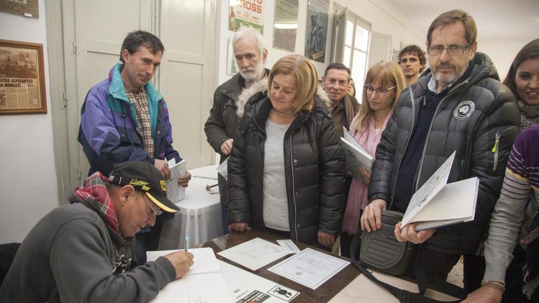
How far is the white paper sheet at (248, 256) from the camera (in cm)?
124.4
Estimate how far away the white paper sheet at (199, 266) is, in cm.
115.9
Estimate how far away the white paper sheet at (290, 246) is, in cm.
134.5
